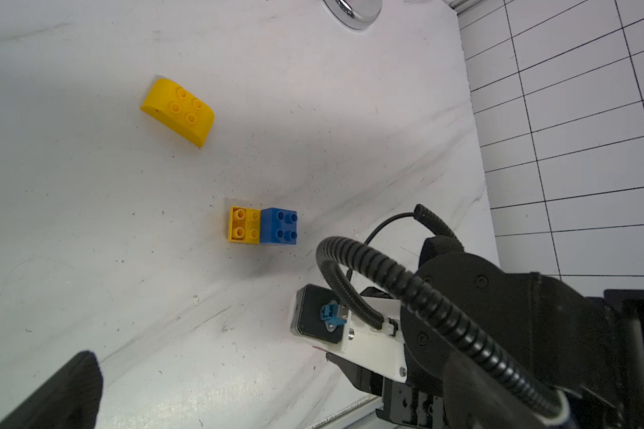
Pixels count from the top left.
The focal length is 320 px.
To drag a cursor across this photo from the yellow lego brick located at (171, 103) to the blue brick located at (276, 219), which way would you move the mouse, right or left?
Right
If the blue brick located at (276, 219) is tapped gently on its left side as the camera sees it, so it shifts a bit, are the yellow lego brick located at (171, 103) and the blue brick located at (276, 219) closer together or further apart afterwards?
Further apart
